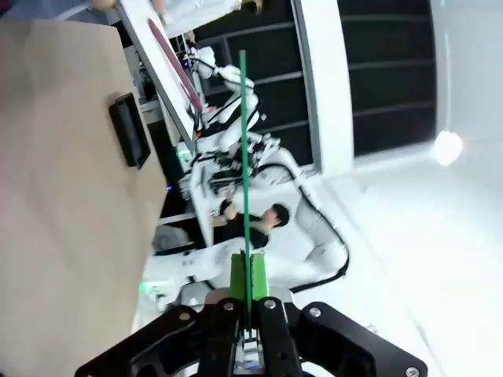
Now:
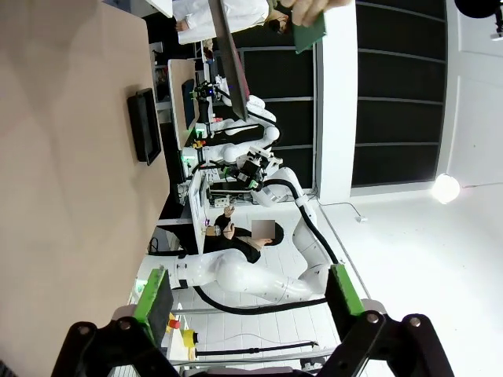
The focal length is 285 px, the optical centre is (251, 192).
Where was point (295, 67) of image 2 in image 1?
[281, 46]
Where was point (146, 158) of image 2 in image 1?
[136, 162]
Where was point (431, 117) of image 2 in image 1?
[423, 76]
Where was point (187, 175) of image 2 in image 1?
[186, 170]
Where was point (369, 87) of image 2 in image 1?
[358, 54]
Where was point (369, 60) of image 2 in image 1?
[354, 27]
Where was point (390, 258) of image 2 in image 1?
[400, 223]
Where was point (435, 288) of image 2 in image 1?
[448, 249]
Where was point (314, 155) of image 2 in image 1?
[312, 129]
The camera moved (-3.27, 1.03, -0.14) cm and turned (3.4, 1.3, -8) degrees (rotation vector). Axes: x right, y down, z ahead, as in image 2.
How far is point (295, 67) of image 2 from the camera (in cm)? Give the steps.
Same point in image 1: (281, 46)
Lens distortion: too large to triangulate
Estimated depth ~ 465.6 cm
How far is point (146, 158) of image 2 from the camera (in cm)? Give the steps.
Same point in image 1: (136, 162)
Lens distortion: too large to triangulate
Estimated depth ~ 67.4 cm
